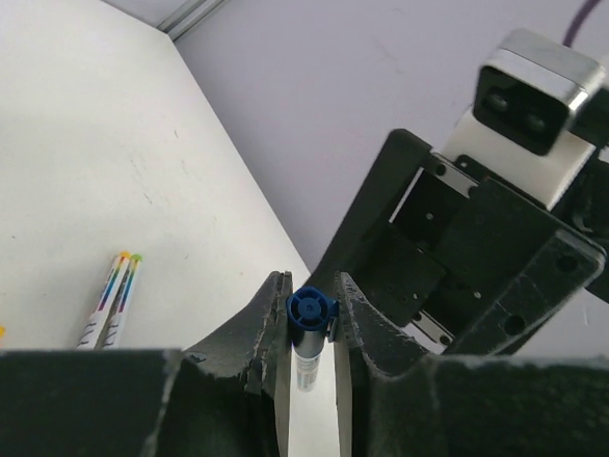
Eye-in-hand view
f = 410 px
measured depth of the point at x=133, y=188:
39.2 centimeters
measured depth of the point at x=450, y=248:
20.2 centimeters
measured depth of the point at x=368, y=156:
66.8 centimeters
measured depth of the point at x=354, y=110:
66.4 centimeters
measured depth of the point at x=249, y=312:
10.1 centimeters
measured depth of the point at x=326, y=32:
65.5 centimeters
